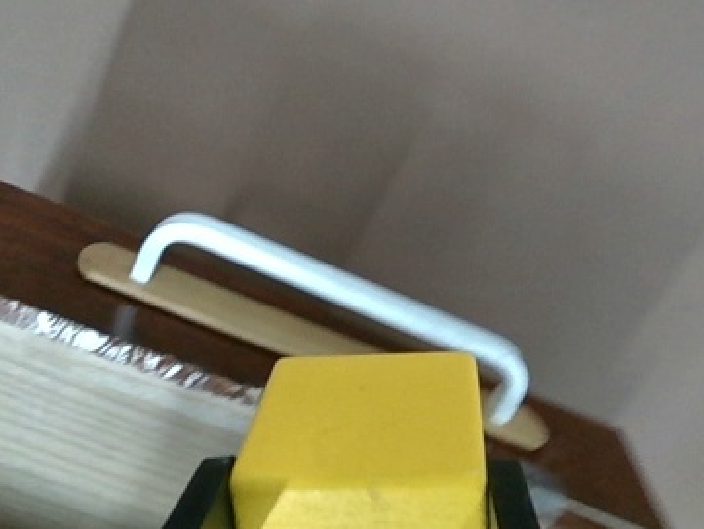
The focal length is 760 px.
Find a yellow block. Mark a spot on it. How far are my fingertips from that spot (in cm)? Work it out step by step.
Where the fingertips would meet: pixel (360, 494), depth ≈ 16.4 cm
Yellow block: pixel (361, 506), depth ≈ 13.8 cm
Forward = object depth - fingertip depth = 13.8 - 16.4 = -2.6 cm
Right of the fingertips ≈ 0.2 cm
Down from the fingertips ≈ -0.7 cm
Total distance = √(forward² + right² + down²) = √((-2.6)² + 0.2² + (-0.7)²) = 2.7 cm
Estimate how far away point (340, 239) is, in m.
0.447
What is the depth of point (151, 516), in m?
0.369
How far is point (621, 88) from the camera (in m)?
0.417
